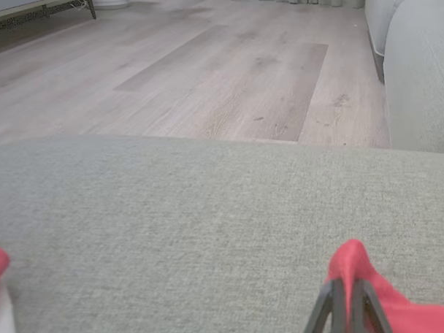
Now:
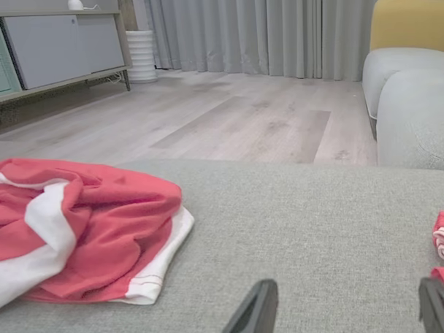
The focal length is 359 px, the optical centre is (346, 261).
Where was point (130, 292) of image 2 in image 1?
out of view
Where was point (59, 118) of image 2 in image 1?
[11, 54]
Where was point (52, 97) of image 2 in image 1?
[5, 28]
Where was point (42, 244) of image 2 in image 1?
out of view
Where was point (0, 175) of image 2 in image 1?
out of view
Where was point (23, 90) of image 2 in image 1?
out of view
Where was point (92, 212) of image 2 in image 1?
out of view
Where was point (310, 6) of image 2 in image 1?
out of view
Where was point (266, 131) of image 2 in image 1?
[252, 69]
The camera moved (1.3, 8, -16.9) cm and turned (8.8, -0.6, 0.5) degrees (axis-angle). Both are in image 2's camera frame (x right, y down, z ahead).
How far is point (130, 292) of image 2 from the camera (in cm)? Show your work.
Same point in image 1: out of view, so can't triangulate
Depth by eye ≈ 19.9 cm
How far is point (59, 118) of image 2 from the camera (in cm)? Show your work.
Same point in image 1: (11, 54)
Lens distortion: too large to triangulate
Depth by eye ≈ 184.1 cm
